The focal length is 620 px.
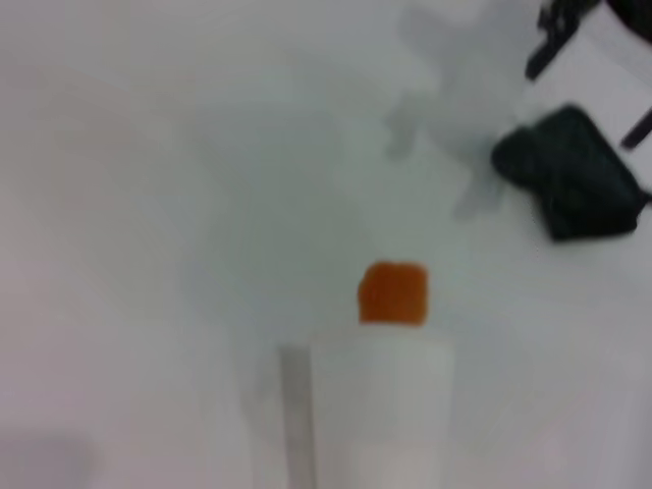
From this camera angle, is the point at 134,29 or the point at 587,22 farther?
the point at 587,22

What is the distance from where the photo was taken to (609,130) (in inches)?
19.44

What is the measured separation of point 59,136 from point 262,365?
0.558 ft

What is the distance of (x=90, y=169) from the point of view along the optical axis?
342 millimetres

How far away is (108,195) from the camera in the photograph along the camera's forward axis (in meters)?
0.34

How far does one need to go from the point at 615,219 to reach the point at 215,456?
0.30 m

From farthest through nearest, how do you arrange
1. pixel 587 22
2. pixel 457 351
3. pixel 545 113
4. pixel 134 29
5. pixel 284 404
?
1. pixel 587 22
2. pixel 545 113
3. pixel 134 29
4. pixel 457 351
5. pixel 284 404

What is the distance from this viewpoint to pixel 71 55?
1.234 ft

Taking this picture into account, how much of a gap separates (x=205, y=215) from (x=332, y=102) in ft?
0.43

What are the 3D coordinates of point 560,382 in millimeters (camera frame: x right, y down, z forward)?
(141, 79, 365)

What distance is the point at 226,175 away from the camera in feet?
1.20

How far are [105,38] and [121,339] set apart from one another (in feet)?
0.65

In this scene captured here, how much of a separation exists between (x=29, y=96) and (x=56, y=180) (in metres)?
0.06

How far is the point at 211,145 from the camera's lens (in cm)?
37.4

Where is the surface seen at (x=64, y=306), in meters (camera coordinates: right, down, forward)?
(-0.123, 0.028, 0.303)

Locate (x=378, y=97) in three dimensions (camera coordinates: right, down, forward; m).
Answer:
(0.041, -0.105, 0.436)

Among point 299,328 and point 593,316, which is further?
point 593,316

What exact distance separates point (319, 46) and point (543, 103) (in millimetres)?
182

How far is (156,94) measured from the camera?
0.38 metres

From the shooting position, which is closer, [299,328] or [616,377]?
[299,328]

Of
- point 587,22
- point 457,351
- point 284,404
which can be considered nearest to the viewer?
point 284,404

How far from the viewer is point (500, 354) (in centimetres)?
36.2

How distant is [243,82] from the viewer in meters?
0.41
